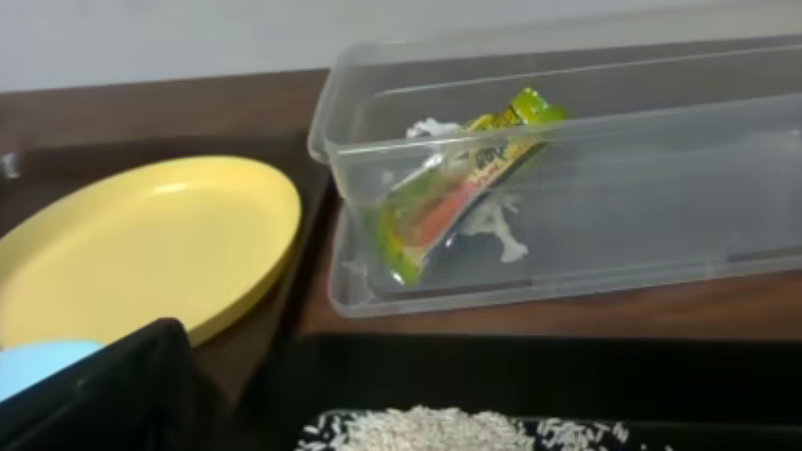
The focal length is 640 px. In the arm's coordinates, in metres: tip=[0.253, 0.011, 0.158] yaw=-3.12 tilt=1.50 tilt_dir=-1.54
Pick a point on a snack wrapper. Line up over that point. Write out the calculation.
Snack wrapper: at (428, 202)
Spot straight below the gripper: below the picture
Error right in the picture: about -0.048 m
Error up in the picture: about 0.211 m
Picture right, in the arm's axes = (cos(yaw), sin(yaw)) = (cos(-3.12), sin(-3.12)) = (-1.000, -0.022)
Picture up, in the arm's axes = (-sin(yaw), cos(yaw)) = (0.022, -1.000)
Move = error right * picture right + error up * picture up = -0.048 * (-1.000, -0.022) + 0.211 * (0.022, -1.000) = (0.053, -0.210) m
Goal = tip + move = (0.253, 0.011) + (0.053, -0.210) = (0.306, -0.199) m
Length of the move = sqrt(0.053^2 + (-0.210)^2) = 0.217 m
Lined up before moving (within 0.02 m)? 0.217 >= 0.02, so no
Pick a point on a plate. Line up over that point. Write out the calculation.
Plate: at (161, 242)
Spot straight below the gripper: below the picture
Error right in the picture: about -0.229 m
Error up in the picture: about 0.251 m
Picture right, in the arm's axes = (cos(yaw), sin(yaw)) = (cos(-3.12), sin(-3.12)) = (-1.000, -0.022)
Picture up, in the arm's axes = (-sin(yaw), cos(yaw)) = (0.022, -1.000)
Move = error right * picture right + error up * picture up = -0.229 * (-1.000, -0.022) + 0.251 * (0.022, -1.000) = (0.235, -0.246) m
Goal = tip + move = (0.253, 0.011) + (0.235, -0.246) = (0.488, -0.235) m
Length of the move = sqrt(0.235^2 + (-0.246)^2) = 0.340 m
Lined up before moving (within 0.02 m)? 0.340 >= 0.02, so no
